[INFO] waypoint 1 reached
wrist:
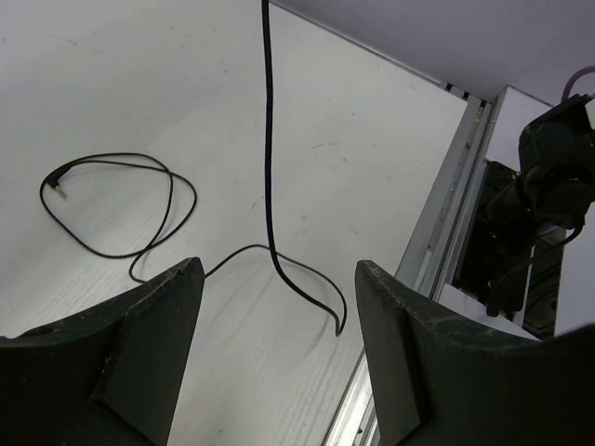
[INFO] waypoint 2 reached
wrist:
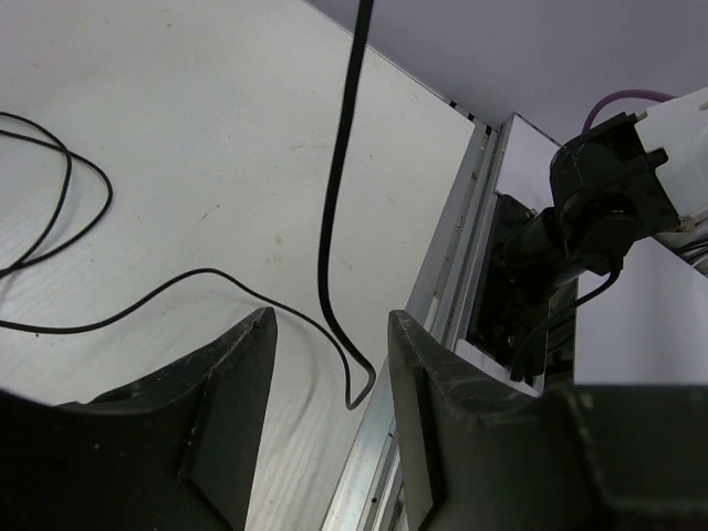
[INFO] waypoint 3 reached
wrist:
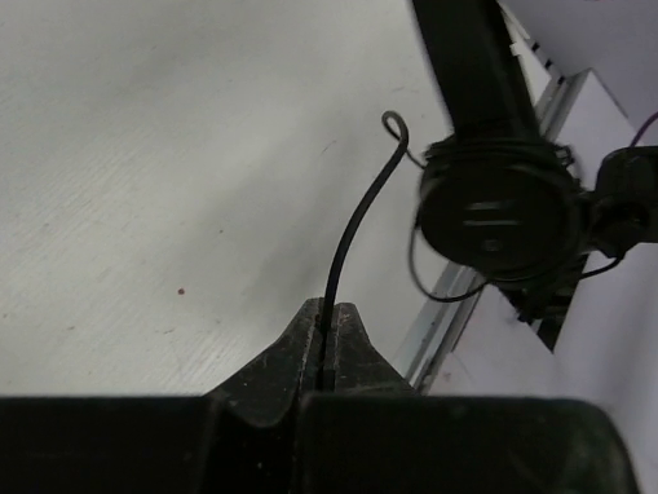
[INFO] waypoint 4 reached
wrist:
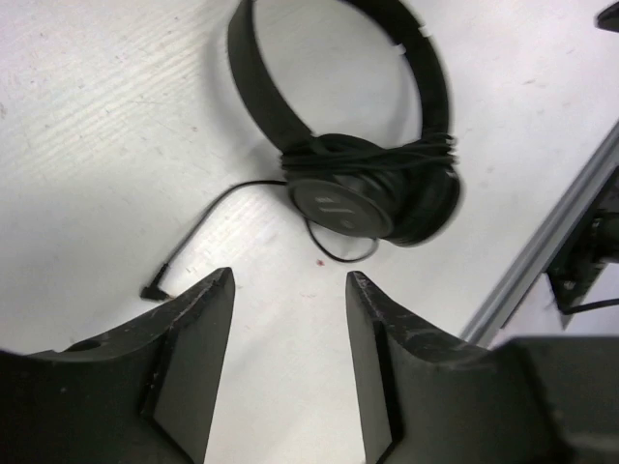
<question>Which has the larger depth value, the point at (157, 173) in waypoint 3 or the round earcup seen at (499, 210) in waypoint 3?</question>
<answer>It's the point at (157, 173) in waypoint 3.</answer>
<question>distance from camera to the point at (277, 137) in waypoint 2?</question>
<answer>About 368 millimetres from the camera.</answer>
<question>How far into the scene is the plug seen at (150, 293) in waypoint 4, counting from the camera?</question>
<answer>The depth is 213 millimetres.</answer>
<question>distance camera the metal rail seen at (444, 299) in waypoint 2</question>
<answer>About 366 millimetres from the camera.</answer>
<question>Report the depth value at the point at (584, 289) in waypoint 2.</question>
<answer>The depth is 457 millimetres.</answer>
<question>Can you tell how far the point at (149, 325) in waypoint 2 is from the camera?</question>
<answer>I'd estimate 241 millimetres.</answer>
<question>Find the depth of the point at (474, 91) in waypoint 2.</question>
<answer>It's roughly 586 millimetres from the lens.</answer>
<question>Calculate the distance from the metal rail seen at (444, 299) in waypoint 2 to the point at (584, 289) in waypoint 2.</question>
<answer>I get 193 millimetres.</answer>
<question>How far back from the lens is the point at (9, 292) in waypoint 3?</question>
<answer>About 294 millimetres.</answer>
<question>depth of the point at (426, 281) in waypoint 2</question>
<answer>Around 359 millimetres.</answer>
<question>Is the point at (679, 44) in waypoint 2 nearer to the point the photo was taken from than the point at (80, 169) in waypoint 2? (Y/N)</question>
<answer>N</answer>
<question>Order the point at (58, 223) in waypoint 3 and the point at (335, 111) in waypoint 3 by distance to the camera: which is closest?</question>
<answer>It's the point at (58, 223) in waypoint 3.</answer>
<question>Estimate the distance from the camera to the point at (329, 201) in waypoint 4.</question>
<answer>That's 221 millimetres.</answer>
